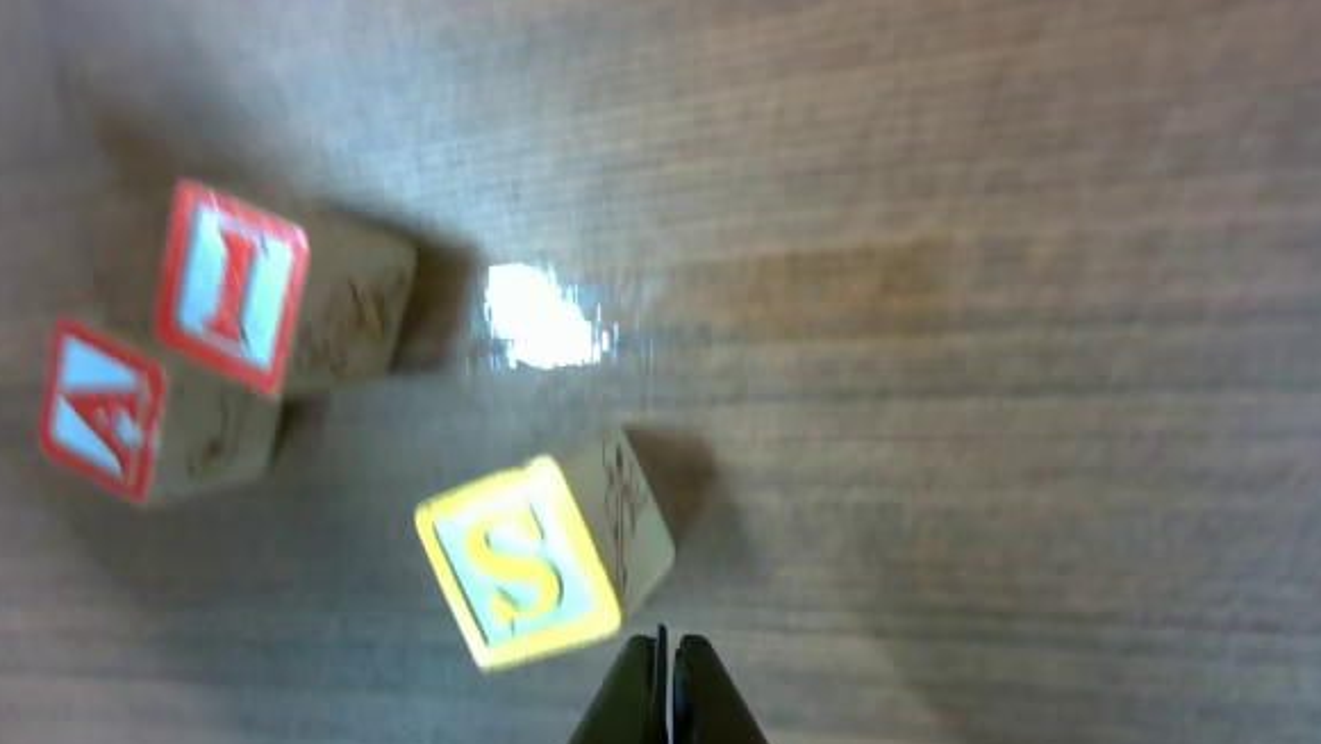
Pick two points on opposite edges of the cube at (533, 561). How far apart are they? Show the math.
Physical span: about 4.0 cm
Edges: (447, 595), (657, 514)
Span in pixels = sqrt((657 - 447)^2 + (595 - 514)^2) = 225 px
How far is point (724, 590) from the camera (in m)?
0.141
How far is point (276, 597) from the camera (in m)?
0.174
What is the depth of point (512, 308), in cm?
14.5
